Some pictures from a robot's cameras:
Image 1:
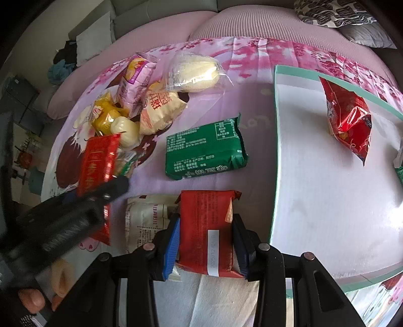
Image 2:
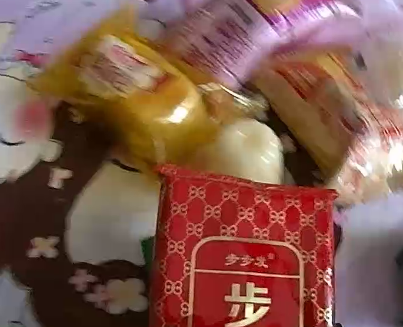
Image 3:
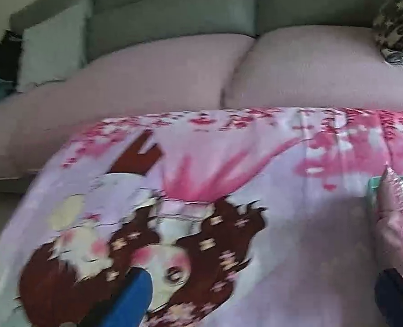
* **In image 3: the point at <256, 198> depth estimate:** 308 millimeters
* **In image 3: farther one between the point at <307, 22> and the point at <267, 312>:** the point at <307, 22>
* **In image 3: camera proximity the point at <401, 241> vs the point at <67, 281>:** the point at <401, 241>
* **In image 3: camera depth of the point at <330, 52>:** 565 millimeters
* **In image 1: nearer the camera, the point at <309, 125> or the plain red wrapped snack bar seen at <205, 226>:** the plain red wrapped snack bar seen at <205, 226>
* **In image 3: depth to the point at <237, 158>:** 369 millimeters
